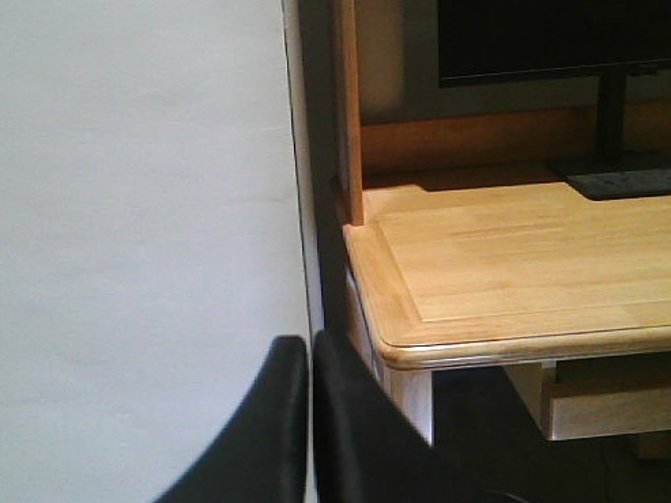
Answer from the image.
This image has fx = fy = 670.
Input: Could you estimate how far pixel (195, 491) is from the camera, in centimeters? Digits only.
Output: 7.3
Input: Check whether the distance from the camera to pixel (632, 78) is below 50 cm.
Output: no
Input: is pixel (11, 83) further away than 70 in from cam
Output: no
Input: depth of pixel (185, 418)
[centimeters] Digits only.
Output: 94.0
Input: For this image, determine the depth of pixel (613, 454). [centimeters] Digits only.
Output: 151.9
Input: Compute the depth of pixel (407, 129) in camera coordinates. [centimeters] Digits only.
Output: 103.5
